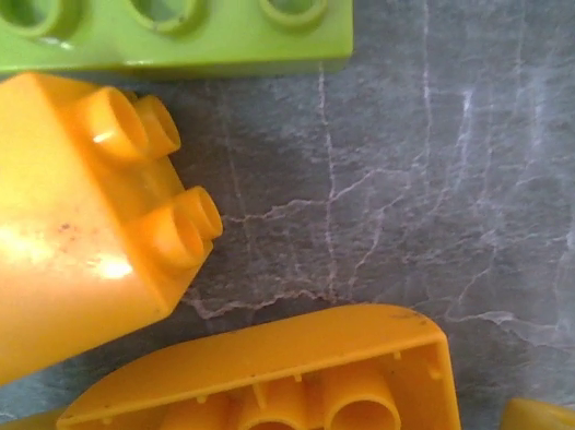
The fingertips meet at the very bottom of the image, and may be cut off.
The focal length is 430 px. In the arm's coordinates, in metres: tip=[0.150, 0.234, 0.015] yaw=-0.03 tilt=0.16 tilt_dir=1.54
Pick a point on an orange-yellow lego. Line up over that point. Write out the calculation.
Orange-yellow lego: at (85, 237)
Spot straight below the gripper: (316, 418)
Offset right in the image: about -0.027 m
Offset up in the image: about 0.048 m
Image right, in the arm's axes = (cos(yaw), sin(yaw)) = (cos(-0.03), sin(-0.03)) = (1.000, -0.030)
Image up, in the arm's axes = (-sin(yaw), cos(yaw)) = (0.030, 1.000)
Move = offset right * image right + offset up * image up = -0.027 * (1.000, -0.030) + 0.048 * (0.030, 1.000) = (-0.026, 0.049) m
Target = tip + move = (0.150, 0.234) + (-0.026, 0.049) = (0.124, 0.283) m
Length of the move = sqrt((-0.026)^2 + 0.049^2) = 0.055 m
Lined up already (within 0.02 m)? 0.055 >= 0.02, so no
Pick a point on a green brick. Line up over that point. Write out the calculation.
Green brick: at (168, 38)
Spot straight below the gripper: (316, 418)
Offset right in the image: about -0.019 m
Offset up in the image: about 0.072 m
Image right, in the arm's axes = (cos(yaw), sin(yaw)) = (cos(-0.03), sin(-0.03)) = (1.000, -0.030)
Image up, in the arm's axes = (-sin(yaw), cos(yaw)) = (0.030, 1.000)
Move = offset right * image right + offset up * image up = -0.019 * (1.000, -0.030) + 0.072 * (0.030, 1.000) = (-0.017, 0.073) m
Target = tip + move = (0.150, 0.234) + (-0.017, 0.073) = (0.133, 0.307) m
Length of the move = sqrt((-0.017)^2 + 0.073^2) = 0.075 m
Lined up already (within 0.02 m)? 0.075 >= 0.02, so no
